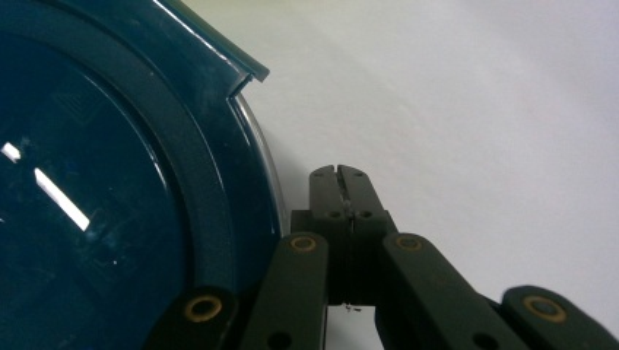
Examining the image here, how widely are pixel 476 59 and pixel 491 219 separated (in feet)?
0.255

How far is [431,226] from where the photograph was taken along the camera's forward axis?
15.2cm

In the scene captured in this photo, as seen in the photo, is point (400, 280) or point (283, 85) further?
point (283, 85)

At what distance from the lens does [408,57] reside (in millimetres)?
152

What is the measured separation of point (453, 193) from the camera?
152 millimetres

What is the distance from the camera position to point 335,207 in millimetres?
85

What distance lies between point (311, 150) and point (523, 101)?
0.105 m

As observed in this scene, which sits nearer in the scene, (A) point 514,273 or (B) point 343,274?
(B) point 343,274

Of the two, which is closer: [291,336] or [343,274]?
[291,336]

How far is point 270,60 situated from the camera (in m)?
0.152

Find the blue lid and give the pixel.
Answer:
[110,197]

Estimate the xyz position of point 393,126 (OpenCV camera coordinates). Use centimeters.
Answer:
(4.0, -2.3, 15.2)

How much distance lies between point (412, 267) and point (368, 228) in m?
0.018

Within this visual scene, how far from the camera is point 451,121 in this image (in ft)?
0.499

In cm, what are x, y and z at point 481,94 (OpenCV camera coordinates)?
(8.3, -3.9, 15.2)

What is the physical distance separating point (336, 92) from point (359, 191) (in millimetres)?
73

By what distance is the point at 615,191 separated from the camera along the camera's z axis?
0.498 ft

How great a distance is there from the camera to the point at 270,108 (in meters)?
0.152
